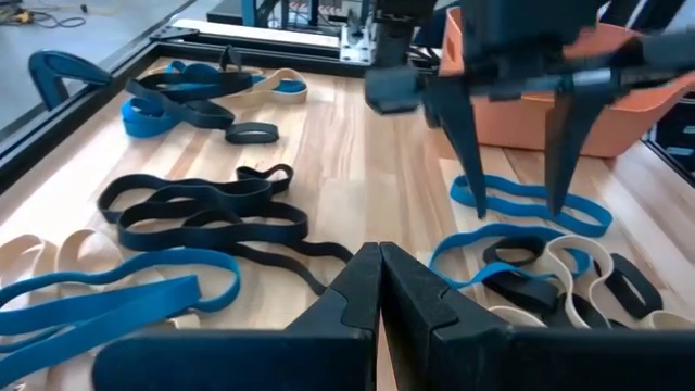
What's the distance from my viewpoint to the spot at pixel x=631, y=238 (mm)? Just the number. 344
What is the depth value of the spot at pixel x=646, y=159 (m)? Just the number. 0.464
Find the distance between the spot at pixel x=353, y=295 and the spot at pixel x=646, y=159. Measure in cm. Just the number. 56.3
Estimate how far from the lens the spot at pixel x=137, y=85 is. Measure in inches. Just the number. 16.0
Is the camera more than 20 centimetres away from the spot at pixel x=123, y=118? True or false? True.
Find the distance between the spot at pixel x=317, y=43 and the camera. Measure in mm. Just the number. 625
